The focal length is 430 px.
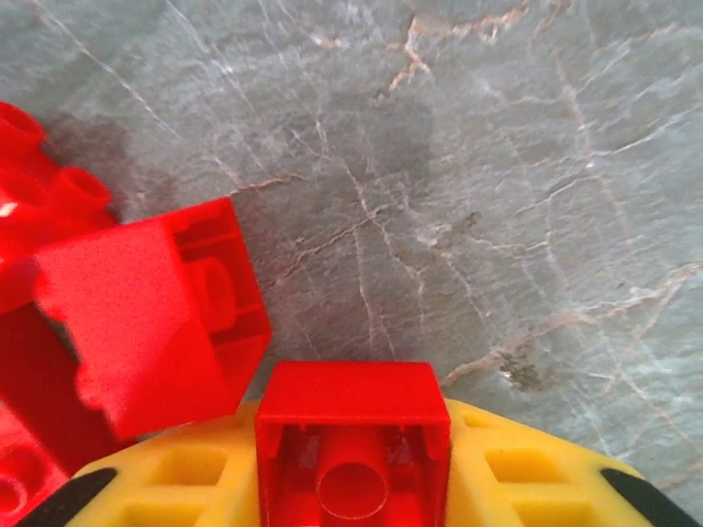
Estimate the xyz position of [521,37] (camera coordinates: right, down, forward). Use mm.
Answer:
(32, -42, 81)

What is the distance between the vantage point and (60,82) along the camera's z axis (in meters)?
0.083

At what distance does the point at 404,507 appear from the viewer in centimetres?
8.0

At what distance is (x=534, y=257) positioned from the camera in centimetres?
9.1

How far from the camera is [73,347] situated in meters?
0.092

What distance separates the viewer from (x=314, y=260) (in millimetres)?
91

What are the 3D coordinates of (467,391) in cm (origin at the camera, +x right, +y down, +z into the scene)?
(2.6, 3.0, 9.8)

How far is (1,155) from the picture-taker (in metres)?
0.071

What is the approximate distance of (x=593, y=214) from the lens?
3.51 inches

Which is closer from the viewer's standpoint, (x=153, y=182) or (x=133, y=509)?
(x=133, y=509)

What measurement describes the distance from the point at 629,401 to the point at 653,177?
51 mm

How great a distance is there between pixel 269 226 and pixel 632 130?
0.249 feet

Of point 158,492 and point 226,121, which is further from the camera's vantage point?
point 226,121

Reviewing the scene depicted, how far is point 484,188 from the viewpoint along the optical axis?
0.088 meters

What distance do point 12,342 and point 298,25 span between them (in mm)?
80

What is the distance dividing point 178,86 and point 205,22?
0.043 ft
